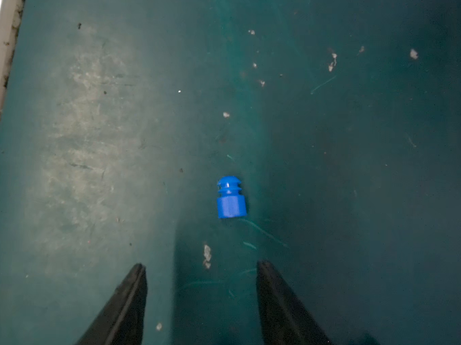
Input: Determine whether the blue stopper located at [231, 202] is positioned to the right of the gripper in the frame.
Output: yes
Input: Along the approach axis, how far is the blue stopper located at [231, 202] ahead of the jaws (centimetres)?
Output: 4.0
